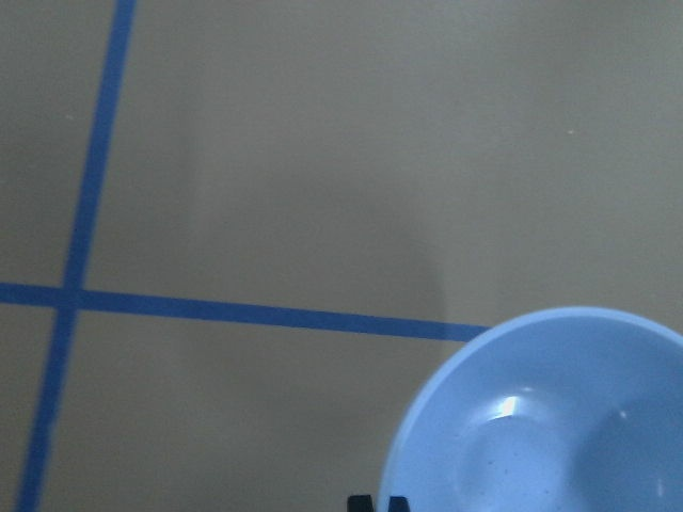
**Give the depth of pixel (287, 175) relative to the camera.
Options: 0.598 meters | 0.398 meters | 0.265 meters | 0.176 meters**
0.265 meters

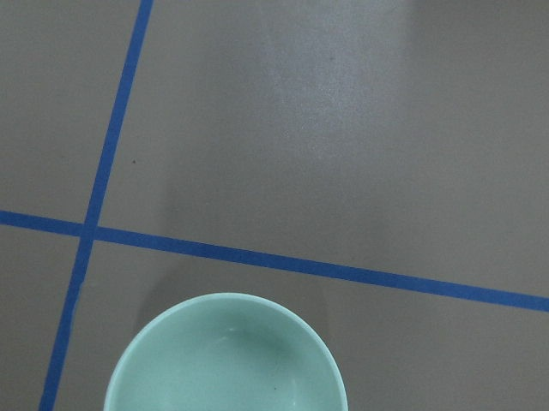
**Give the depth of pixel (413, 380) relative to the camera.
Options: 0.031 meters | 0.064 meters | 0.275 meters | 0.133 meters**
0.275 meters

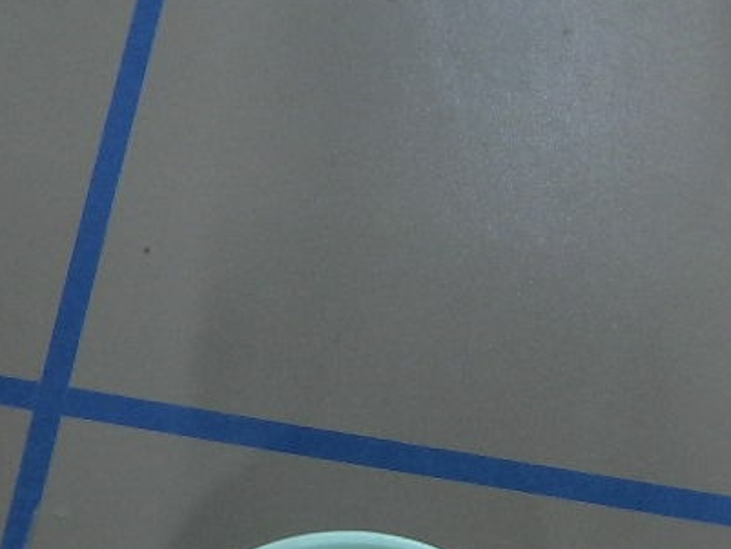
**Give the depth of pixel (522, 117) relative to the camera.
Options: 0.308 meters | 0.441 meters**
0.308 meters

